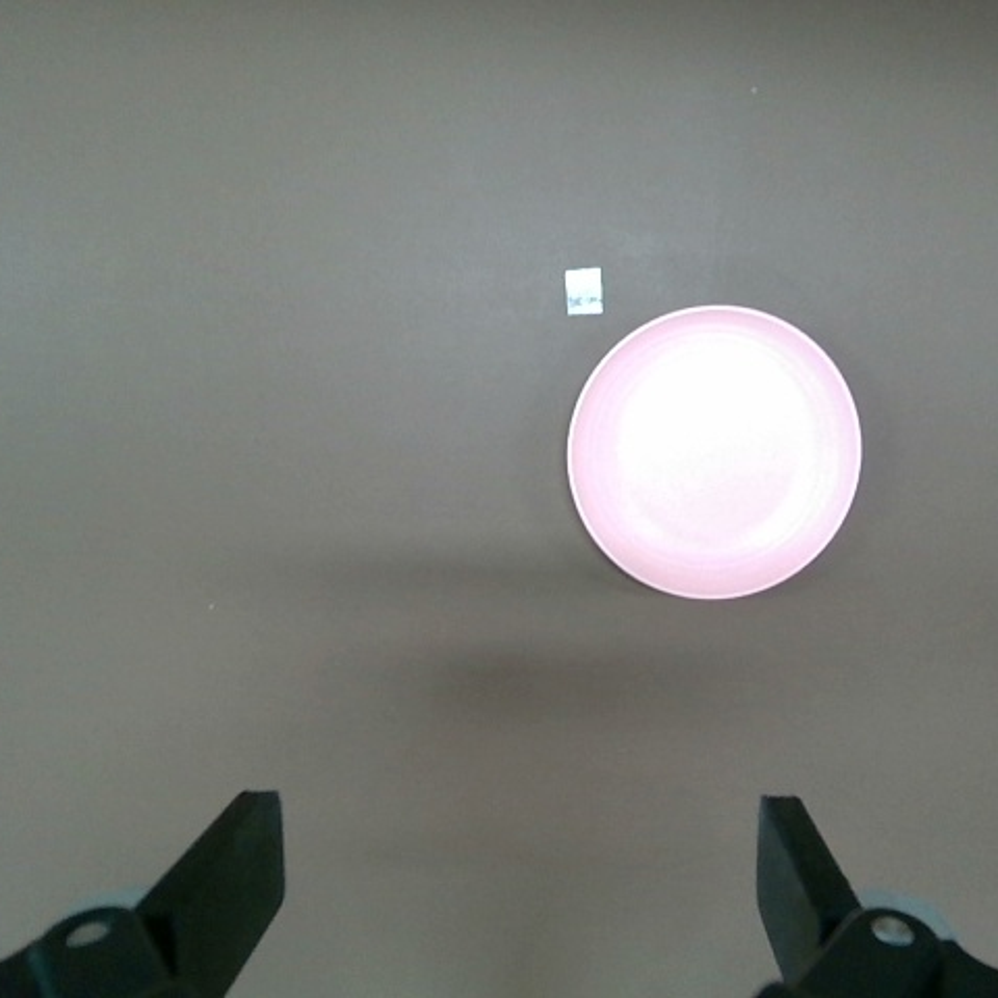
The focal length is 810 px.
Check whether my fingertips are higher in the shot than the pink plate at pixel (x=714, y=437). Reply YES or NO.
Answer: NO
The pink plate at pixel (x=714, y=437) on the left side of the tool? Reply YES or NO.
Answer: NO
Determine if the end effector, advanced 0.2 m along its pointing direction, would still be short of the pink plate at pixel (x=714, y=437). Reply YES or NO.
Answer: YES
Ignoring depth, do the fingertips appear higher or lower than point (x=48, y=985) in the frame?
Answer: higher
